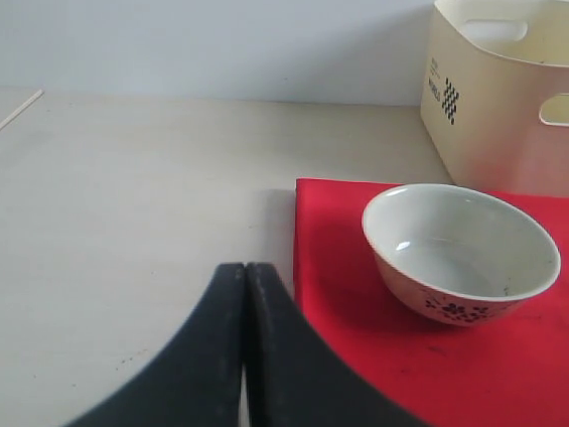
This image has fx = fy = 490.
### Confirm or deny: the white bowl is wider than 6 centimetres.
Yep

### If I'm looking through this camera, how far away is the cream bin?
33.4 centimetres

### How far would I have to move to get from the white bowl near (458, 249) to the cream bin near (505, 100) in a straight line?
10.9 centimetres

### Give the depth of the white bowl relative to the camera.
30.3 centimetres

